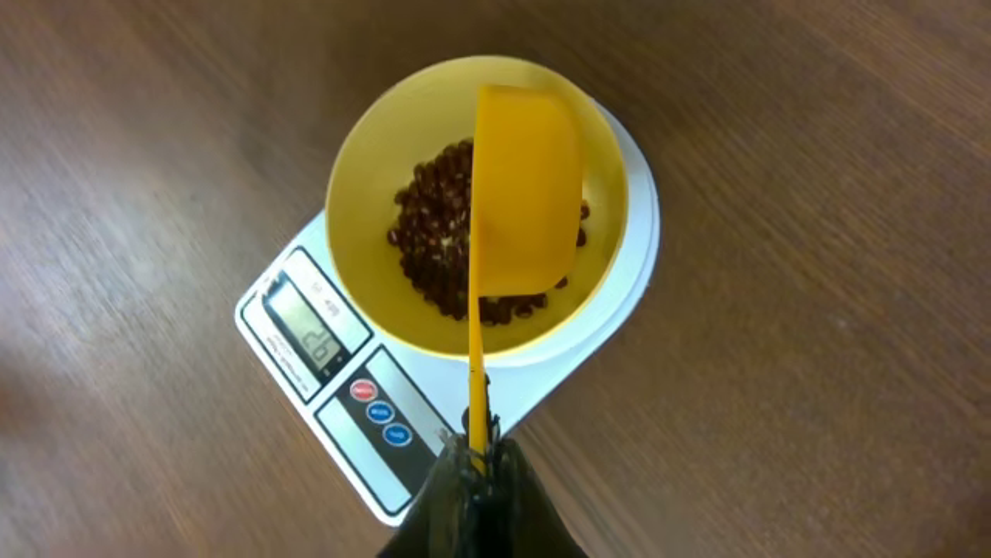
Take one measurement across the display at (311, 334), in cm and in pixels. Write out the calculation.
True size ≈ 4.9 cm
Edge pixels: (278, 290), (330, 359)
Apparent size = sqrt((330 - 278)^2 + (359 - 290)^2) = 86 px
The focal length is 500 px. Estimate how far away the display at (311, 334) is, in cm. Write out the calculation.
Depth = focal length * true size / apparent size = 500 * 4.9 / 86 = 28.5 cm
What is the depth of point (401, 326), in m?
0.201
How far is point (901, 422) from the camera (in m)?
0.227
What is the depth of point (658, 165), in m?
0.266
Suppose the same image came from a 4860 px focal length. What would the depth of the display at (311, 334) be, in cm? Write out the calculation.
Depth = focal length * true size / apparent size = 4860 * 4.9 / 86 = 276.9 cm
